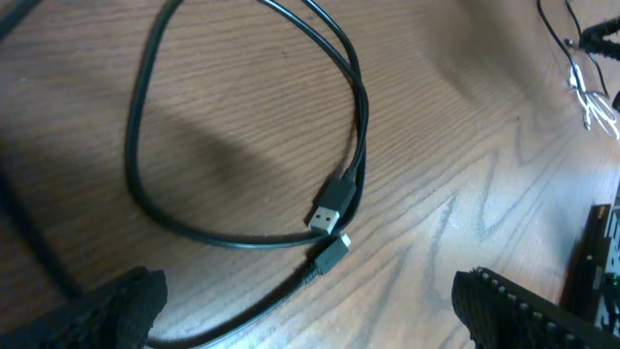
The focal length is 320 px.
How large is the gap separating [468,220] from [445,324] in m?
0.09

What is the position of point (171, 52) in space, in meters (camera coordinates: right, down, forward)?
(-0.064, -0.056, 0.142)

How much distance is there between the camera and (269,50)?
175mm

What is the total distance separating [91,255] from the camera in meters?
0.11

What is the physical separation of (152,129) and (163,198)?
0.03 m

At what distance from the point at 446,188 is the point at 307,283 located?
0.16m

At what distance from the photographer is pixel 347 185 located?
0.18 m

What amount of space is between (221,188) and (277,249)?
4.1 centimetres

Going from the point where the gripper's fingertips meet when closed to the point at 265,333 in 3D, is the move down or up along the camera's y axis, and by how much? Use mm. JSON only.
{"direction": "down", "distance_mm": 39}

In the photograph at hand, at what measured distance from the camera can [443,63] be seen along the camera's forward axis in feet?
0.96

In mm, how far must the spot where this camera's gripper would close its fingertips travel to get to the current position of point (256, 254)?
59

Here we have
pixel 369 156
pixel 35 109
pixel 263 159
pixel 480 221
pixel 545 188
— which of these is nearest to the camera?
pixel 35 109

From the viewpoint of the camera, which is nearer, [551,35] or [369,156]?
[369,156]

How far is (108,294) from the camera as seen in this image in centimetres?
7.5

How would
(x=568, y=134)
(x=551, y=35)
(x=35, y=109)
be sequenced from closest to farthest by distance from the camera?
1. (x=35, y=109)
2. (x=568, y=134)
3. (x=551, y=35)

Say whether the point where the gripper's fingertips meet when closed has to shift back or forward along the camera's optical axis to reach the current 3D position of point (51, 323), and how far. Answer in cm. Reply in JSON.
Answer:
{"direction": "back", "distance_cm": 3.4}

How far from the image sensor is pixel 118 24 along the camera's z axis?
0.429 ft

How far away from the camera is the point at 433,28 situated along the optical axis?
0.30m

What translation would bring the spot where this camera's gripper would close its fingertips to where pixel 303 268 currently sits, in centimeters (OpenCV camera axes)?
(-0.4, 1.4, 6.7)

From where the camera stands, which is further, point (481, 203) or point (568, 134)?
point (568, 134)

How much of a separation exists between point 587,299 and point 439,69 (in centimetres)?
31.7

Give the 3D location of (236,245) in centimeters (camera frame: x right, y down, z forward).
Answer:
(-3.4, 3.2, 14.1)

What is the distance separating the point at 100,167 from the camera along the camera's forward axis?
118mm

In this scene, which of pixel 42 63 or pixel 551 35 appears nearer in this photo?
pixel 42 63

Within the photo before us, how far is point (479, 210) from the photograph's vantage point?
0.927 ft

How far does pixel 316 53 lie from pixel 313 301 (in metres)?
0.14

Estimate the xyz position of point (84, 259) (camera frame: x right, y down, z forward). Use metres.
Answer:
(-0.080, 0.030, 0.110)
